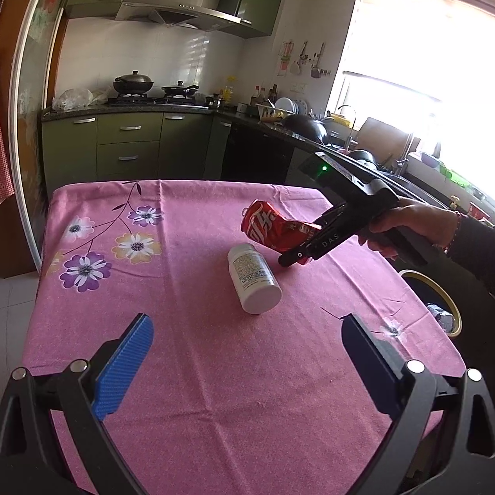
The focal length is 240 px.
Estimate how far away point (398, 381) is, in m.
0.061
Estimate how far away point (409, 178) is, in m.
1.068
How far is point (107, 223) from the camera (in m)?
0.333
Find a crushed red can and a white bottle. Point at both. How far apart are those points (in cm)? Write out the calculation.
Crushed red can: at (262, 225), depth ≈ 33.5 cm
White bottle: at (258, 290), depth ≈ 24.1 cm
Offset across the image ≈ 7.7 cm
Depth offset = 33.5 - 24.1 = 9.4 cm
Straight-line distance = sqrt(offset across the image^2 + depth offset^2) = sqrt(7.7^2 + 9.4^2) = 12.2 cm
